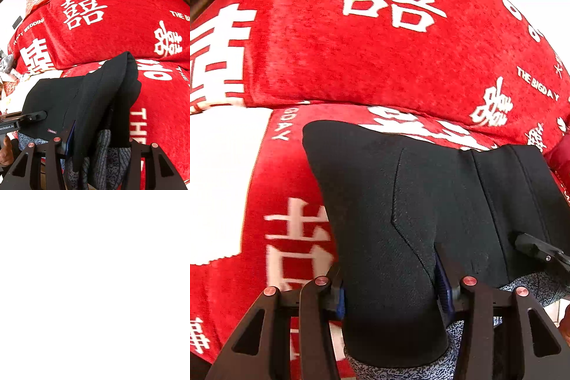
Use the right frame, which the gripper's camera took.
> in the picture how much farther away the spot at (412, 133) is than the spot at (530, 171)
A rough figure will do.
24cm
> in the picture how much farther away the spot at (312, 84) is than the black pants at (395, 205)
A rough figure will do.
24cm
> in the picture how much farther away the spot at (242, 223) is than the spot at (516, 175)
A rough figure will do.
4cm
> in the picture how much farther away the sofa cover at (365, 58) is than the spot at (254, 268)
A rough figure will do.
15cm
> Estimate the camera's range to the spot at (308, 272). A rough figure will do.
17cm
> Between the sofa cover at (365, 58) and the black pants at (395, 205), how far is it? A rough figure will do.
36cm
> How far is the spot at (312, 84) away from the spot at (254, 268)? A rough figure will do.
37cm
